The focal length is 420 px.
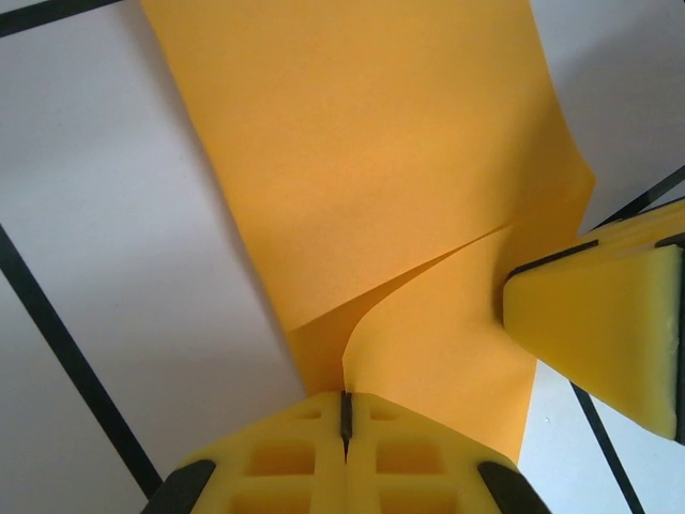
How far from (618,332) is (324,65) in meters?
0.080

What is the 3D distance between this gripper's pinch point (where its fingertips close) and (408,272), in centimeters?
3.5

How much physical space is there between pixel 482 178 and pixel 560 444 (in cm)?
7.5

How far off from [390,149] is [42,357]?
8.3cm

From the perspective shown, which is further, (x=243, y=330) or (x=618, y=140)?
(x=618, y=140)

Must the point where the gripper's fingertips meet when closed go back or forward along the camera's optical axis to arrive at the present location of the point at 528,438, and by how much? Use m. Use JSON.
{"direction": "forward", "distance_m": 0.017}

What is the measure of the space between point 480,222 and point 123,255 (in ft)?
0.264

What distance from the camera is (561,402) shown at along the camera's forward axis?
0.115 meters

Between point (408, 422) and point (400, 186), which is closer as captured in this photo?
point (408, 422)

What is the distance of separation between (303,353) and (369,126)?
53mm

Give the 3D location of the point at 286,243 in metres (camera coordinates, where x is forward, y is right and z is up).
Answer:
(0.091, -0.012, 0.003)

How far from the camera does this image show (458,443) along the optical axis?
69 mm

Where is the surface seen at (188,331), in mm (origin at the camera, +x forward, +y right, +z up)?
(87, -31, -15)

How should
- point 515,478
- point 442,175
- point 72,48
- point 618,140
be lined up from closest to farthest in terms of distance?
1. point 515,478
2. point 72,48
3. point 442,175
4. point 618,140

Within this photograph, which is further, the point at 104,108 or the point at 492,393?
the point at 492,393

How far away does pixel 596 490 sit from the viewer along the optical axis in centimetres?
11.7

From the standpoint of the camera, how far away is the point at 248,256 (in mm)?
91

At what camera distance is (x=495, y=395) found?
10.4 centimetres

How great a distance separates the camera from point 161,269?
0.085 metres

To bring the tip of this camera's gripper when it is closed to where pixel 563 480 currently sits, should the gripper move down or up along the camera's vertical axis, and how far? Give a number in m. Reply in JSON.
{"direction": "down", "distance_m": 0.026}

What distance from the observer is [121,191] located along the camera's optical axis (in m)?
0.084

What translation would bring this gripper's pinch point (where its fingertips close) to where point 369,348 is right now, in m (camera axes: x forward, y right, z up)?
(0.001, 0.005, 0.014)

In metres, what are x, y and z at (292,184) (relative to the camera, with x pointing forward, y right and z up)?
(0.091, -0.010, 0.016)

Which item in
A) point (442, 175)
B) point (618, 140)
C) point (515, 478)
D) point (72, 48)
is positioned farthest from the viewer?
point (618, 140)

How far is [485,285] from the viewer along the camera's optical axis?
103 millimetres

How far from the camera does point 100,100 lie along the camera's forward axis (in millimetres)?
83

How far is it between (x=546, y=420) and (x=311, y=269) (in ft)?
0.252
